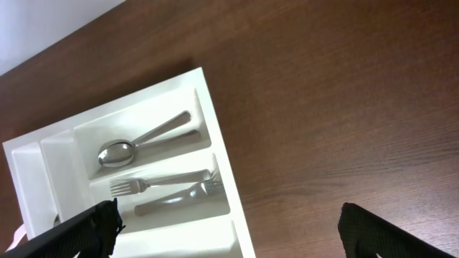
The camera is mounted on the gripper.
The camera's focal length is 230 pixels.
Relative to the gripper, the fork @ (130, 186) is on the left.
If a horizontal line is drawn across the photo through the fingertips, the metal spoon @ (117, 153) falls above it.
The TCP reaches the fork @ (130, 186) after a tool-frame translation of 180 mm to the left, 203 mm down and 269 mm forward.
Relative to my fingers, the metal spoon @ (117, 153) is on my left.
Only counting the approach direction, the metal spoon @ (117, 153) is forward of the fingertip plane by 286 mm.
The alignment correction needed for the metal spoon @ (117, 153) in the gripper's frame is 200 mm to the left and 142 mm down.
